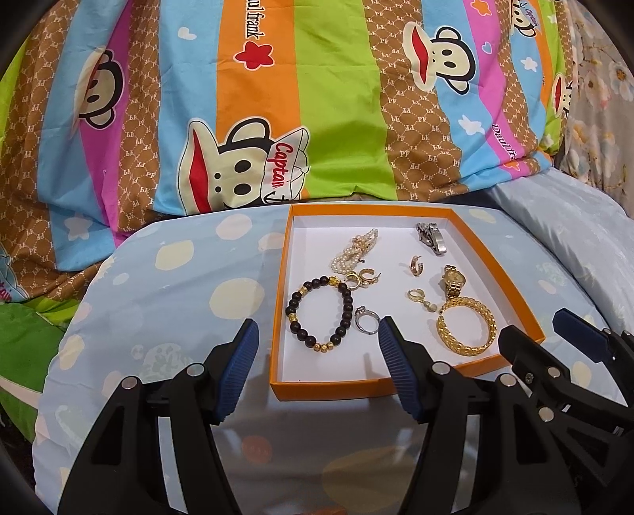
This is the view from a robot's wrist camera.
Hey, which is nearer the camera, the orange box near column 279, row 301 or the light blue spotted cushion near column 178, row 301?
The orange box.
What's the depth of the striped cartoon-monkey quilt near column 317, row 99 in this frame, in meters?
About 0.331 m.
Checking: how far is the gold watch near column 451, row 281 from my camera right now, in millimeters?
About 202 mm.
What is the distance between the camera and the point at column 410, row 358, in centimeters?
About 8.2 cm.
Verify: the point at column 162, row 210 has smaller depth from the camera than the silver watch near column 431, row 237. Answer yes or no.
No.
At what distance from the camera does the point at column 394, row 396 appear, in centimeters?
About 13.4 cm.
